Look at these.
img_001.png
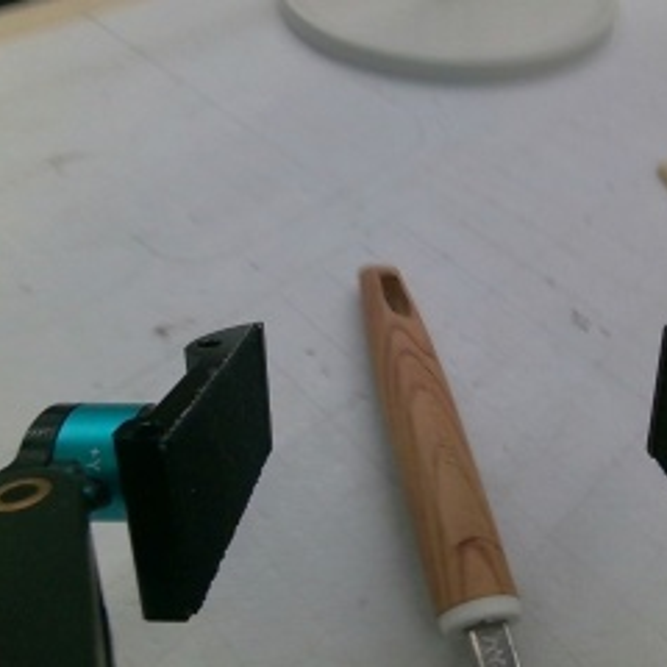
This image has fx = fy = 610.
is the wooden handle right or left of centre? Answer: right
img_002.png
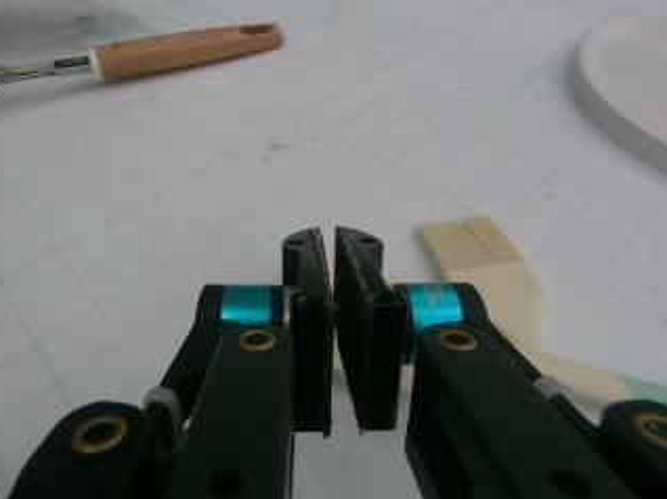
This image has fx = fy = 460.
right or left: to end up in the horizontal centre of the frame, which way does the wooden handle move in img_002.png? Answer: right
